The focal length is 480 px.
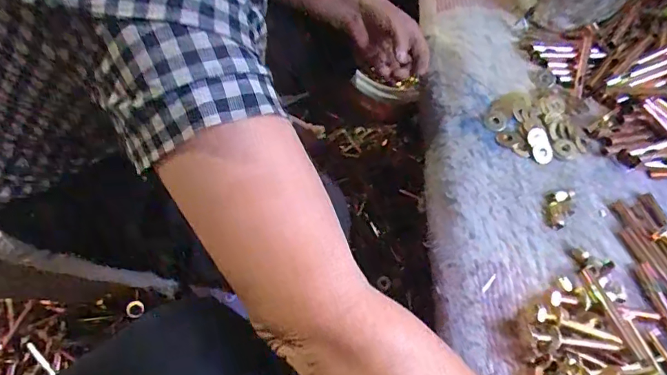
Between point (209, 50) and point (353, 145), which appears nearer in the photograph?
point (209, 50)

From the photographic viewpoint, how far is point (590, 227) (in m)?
0.49

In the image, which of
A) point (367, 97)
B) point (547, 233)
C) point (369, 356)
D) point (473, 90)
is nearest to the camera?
point (369, 356)

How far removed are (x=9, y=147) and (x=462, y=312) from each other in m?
0.47

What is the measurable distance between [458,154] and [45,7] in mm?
400

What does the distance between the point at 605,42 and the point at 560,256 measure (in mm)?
308

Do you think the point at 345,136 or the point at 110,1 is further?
the point at 345,136

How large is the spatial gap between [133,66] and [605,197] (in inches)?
18.86

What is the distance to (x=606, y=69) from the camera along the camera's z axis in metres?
0.58

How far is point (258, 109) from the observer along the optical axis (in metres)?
0.28

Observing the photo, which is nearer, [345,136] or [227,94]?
[227,94]

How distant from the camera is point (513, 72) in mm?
607

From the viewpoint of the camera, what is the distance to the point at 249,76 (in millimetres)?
286

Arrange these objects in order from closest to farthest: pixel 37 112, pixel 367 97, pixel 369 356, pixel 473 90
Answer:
1. pixel 369 356
2. pixel 37 112
3. pixel 473 90
4. pixel 367 97

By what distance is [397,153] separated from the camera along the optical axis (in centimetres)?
105.0

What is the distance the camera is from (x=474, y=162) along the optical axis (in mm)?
521

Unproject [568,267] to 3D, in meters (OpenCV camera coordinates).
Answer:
(0.226, 0.077, 0.460)

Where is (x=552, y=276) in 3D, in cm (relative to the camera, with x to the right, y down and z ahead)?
(20.7, 8.4, 45.2)

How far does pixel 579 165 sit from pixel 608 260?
0.12 m

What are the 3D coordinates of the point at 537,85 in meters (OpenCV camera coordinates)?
(0.255, -0.127, 0.599)

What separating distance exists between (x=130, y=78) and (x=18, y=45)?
124 millimetres

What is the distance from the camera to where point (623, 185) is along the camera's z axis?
0.52 meters

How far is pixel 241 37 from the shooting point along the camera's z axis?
11.54 inches
